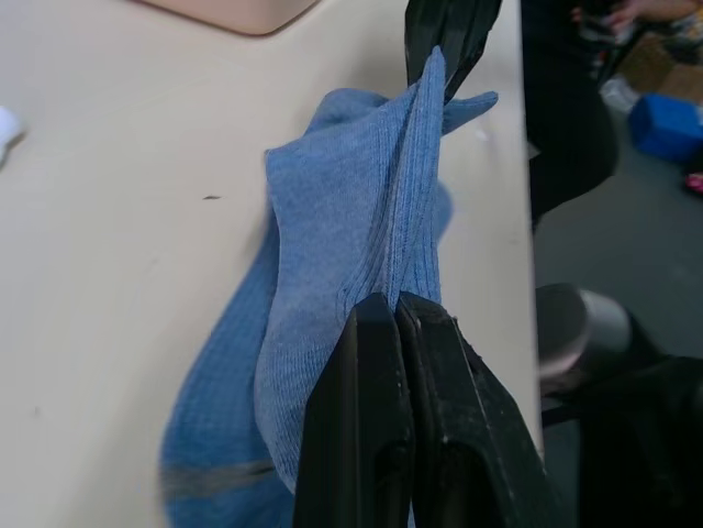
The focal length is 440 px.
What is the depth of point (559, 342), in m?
0.34
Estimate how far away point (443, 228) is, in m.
0.22
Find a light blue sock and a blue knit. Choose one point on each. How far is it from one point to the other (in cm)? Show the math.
Light blue sock: at (353, 187), depth ~ 14.7 cm
Blue knit: at (363, 208), depth ~ 13.8 cm
Gap across the image ~ 0.9 cm
Depth gap = 14.7 - 13.8 = 0.9 cm
Distance = sqrt(gap across the image**2 + depth gap**2) = sqrt(0.9**2 + 0.9**2) = 1.3 cm
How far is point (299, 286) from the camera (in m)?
0.15
